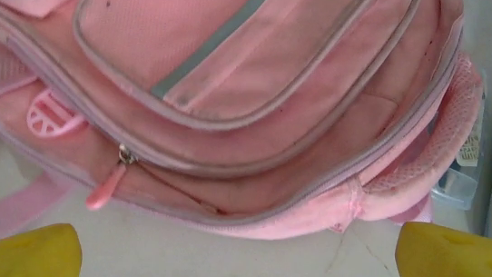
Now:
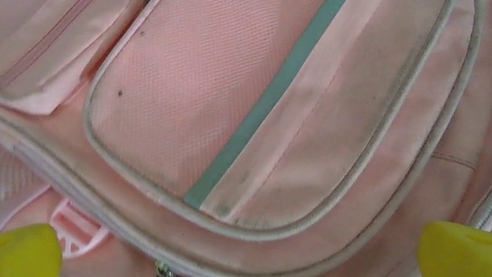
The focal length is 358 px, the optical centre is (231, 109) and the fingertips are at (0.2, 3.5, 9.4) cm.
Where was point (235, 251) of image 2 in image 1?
[189, 142]
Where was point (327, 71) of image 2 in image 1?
[286, 6]
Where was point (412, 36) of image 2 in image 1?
out of view
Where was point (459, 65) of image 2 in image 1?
[399, 20]
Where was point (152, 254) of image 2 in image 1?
[117, 138]
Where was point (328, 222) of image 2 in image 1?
[270, 128]
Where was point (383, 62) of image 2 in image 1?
[332, 2]
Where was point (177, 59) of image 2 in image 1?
out of view
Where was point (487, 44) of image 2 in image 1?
[426, 13]
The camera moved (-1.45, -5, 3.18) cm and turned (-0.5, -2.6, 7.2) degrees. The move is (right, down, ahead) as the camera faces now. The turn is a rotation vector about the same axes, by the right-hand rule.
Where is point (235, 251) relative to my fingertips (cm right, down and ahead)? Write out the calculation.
Match in image 1: (189, 142)
Lens distortion: small
With the camera's turn undone = (189, 142) rotated by (0.5, 2.6, -7.2) degrees = (210, 143)
Shift in y = 143 - 251 = -108 px
Pixels from centre = 143 - 109 = 34 px
Depth = (focal length * move down - pixels from centre * move ahead) / shift = (358 * (-5) - 34 * 3.18) / (-108) = (-1790 - 108.12) / (-108) = -1898.12 / (-108) = 17.6 cm
Right of the camera = (x - centre x) * depth / focal length = (235 - 231) * 17.6 / 358 = 0.2 cm
Down from the camera = (y - centre y) * depth / focal length = (251 - 109) * 17.6 / 358 = 7.0 cm
From the fingertips = (right, down, depth) - fingertips = (0.2, 7.0, 17.6) - (0.2, 3.5, 9.4) = (0.0, 3.5, 8.2) cm
Between the fingers? no
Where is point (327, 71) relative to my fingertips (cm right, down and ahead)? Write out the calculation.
Match in image 1: (286, 6)
Lens distortion: small
With the camera's turn undone = (286, 6) rotated by (0.5, 2.6, -7.2) degrees = (289, -5)
Shift in y = -5 - 71 = -76 px
Pixels from centre = -5 - 109 = -114 px
Depth = (focal length * move down - pixels from centre * move ahead) / shift = (358 * (-5) - (-114) * 3.18) / (-76) = (-1790 - (-362.52)) / (-76) = -1427.48 / (-76) = 18.8 cm
Right of the camera = (x - centre x) * depth / focal length = (327 - 231) * 18.8 / 358 = 5.0 cm
Down from the camera = (y - centre y) * depth / focal length = (71 - 109) * 18.8 / 358 = -2.0 cm
From the fingertips = (right, down, depth) - fingertips = (5.0, -2.0, 18.8) - (0.2, 3.5, 9.4) = (4.8, -5.5, 9.4) cm
Between the fingers? no
